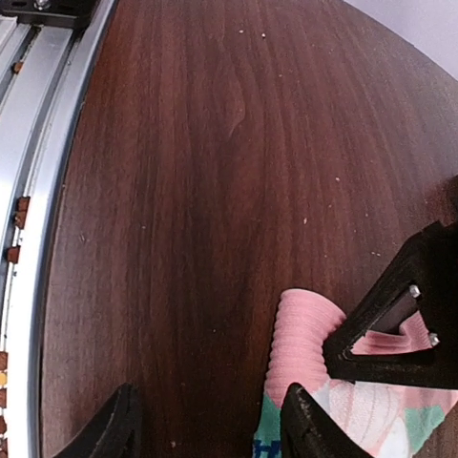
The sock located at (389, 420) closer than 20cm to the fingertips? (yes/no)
Yes
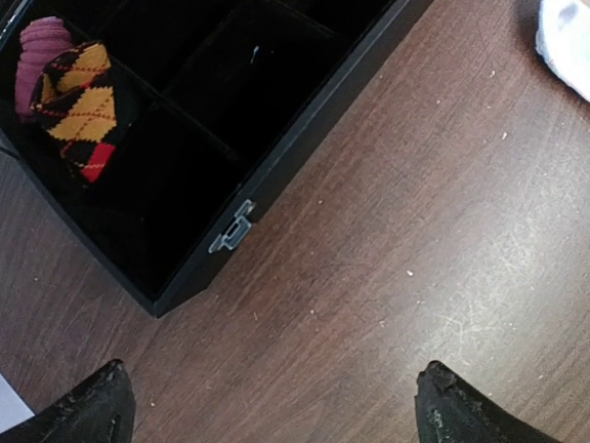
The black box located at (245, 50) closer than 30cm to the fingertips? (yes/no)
Yes
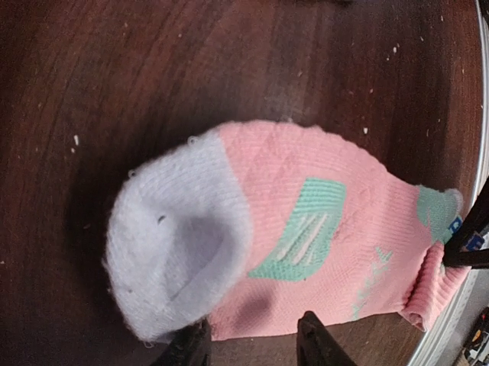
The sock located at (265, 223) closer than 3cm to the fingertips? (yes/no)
No
